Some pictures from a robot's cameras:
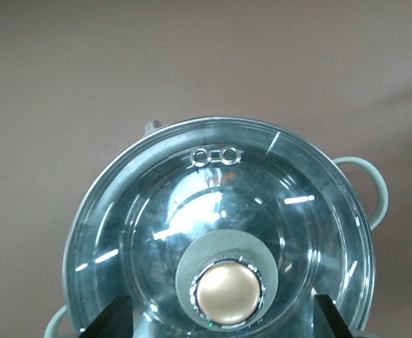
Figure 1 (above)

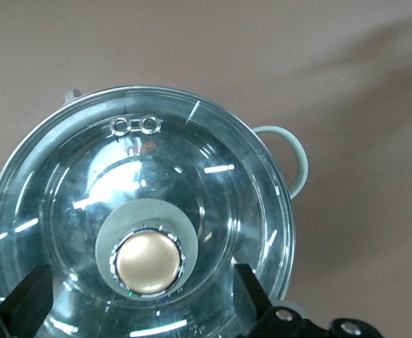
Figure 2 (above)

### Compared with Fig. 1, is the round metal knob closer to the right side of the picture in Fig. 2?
no

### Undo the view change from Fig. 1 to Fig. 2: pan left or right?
left

